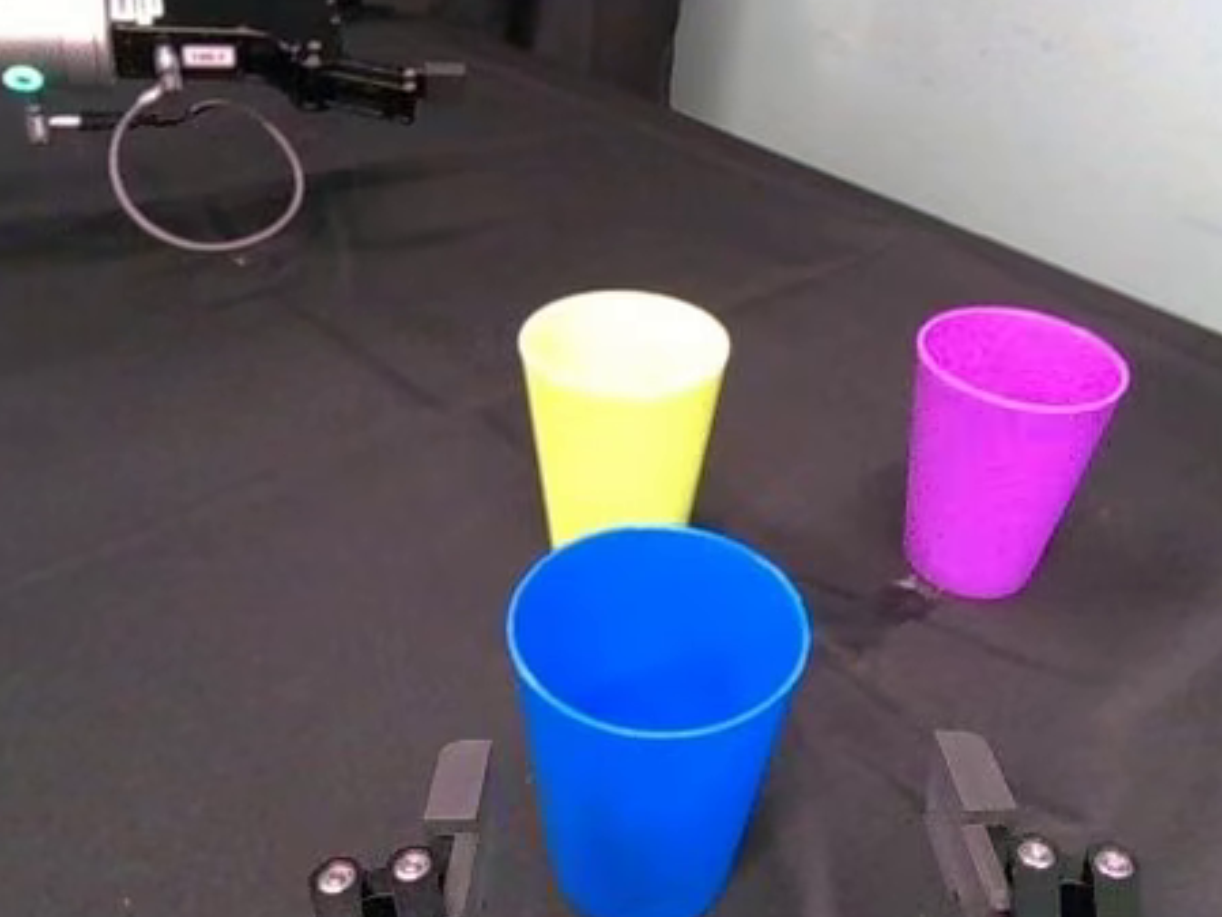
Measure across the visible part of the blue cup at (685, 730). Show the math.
Physical size ≈ 5.0 cm
Edges: (529, 730), (777, 730)
Size in the image = 777 − 529 = 248 px
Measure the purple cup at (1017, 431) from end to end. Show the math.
Physical size ≈ 9.4 cm
Edges: (1006, 594), (1026, 312)
Size in the image = √((1026 − 1006)² + (594 − 312)²) = 283 px
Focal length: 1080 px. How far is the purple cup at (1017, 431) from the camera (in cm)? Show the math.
Depth = focal length × physical size / size in the image = 1080 × 9.4 / 283 = 35.9 cm
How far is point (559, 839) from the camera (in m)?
0.24
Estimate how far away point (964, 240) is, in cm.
60.9
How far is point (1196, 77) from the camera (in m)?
0.74
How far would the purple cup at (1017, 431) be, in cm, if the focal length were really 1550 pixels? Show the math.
Depth = focal length × physical size / size in the image = 1550 × 9.4 / 283 = 51.5 cm
